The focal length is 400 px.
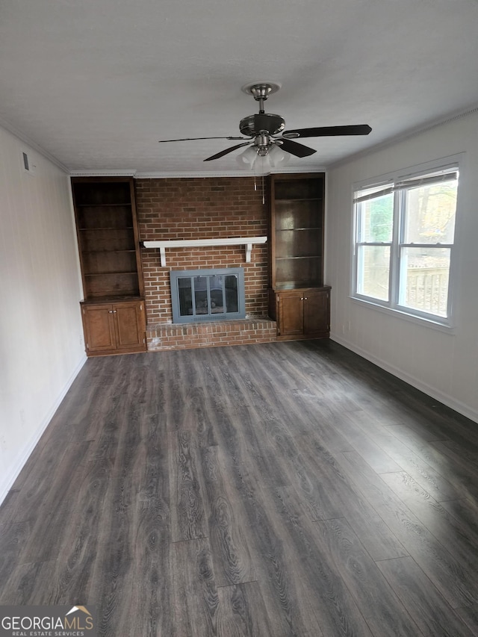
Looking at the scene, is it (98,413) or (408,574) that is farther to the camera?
(98,413)

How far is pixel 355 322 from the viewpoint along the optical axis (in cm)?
543

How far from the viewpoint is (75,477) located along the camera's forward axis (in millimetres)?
2793

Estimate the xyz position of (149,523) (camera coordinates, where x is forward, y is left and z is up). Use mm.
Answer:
(2309, 523, -1194)

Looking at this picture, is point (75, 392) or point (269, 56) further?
point (75, 392)

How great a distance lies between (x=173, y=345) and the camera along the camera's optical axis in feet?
19.2

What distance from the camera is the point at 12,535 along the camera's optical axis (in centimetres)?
225

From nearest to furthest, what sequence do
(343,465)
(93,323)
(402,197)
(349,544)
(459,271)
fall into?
(349,544)
(343,465)
(459,271)
(402,197)
(93,323)

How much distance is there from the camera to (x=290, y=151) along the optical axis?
2.86 metres

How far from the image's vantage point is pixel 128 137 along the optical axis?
375 centimetres

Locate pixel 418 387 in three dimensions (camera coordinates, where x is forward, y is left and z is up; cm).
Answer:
(409, -185, -71)

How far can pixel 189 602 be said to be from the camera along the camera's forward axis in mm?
1804

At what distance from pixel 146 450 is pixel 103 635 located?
4.89ft

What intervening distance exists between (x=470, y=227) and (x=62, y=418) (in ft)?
13.1

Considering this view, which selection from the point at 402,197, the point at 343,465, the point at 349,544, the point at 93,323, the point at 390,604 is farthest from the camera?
the point at 93,323

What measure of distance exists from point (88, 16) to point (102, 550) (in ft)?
8.45

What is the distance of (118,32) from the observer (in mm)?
1854

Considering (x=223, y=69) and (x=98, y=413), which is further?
(x=98, y=413)

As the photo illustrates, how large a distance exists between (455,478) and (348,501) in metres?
0.78

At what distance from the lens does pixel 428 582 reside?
1.85 meters

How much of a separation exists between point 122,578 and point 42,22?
2604 millimetres

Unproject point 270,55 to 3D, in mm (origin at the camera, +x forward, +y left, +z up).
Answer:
(2154, -172, 1426)

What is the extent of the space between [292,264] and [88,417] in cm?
400
